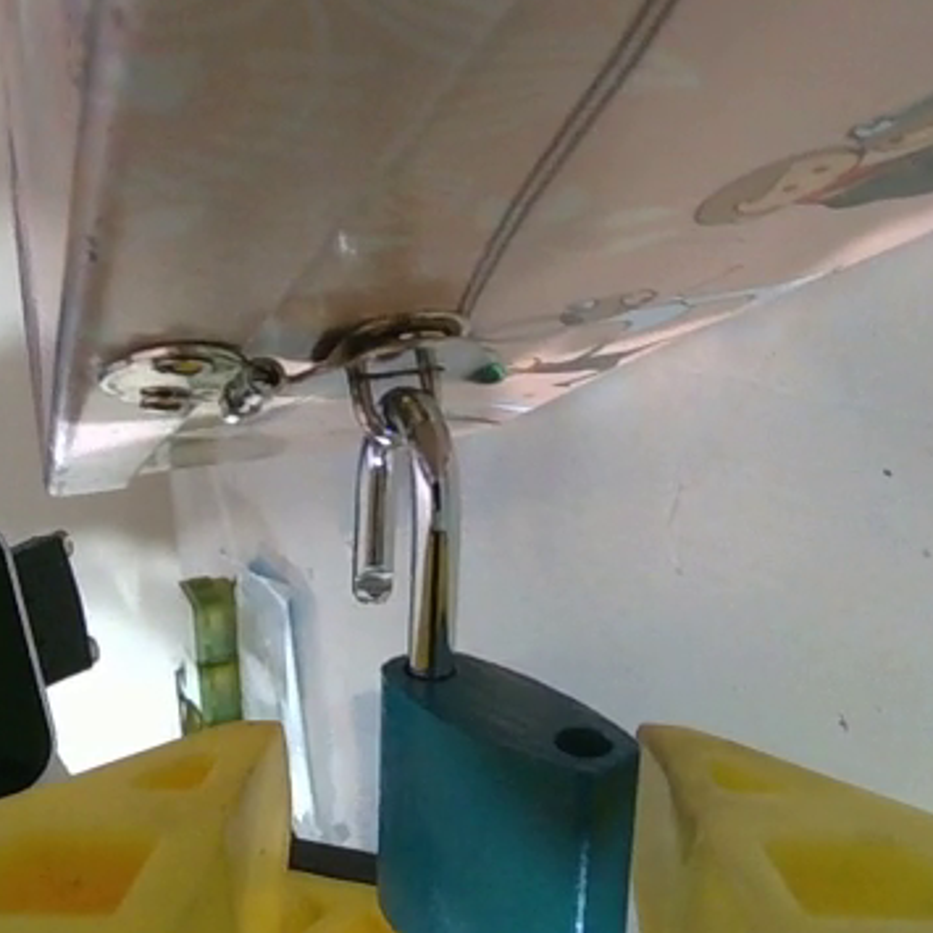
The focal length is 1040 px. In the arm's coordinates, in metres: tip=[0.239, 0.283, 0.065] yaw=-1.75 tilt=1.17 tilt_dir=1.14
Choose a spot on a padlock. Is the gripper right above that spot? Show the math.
Padlock: pixel (503, 868)
Where the gripper would land: (459, 773)
Gap right in the image ≈ 0.009 m
Gap up in the image ≈ -0.003 m
Image right, in the arm's axes = (cos(yaw), sin(yaw)) = (cos(-1.75), sin(-1.75)) = (-0.178, -0.984)
Image up, in the arm's axes = (-sin(yaw), cos(yaw)) = (0.984, -0.178)
Move = gap right · image right + gap up · image up = 0.009 · (-0.178, -0.984) + (-0.003) · (0.984, -0.178) = (-0.005, -0.008) m
New position = tip + move = (0.239, 0.283) + (-0.005, -0.008) = (0.234, 0.275) m
Length of the move = √((-0.005)² + (-0.008)²) = 0.009 m
Lined up (within 0.02 m)? 0.009 < 0.02, so yes
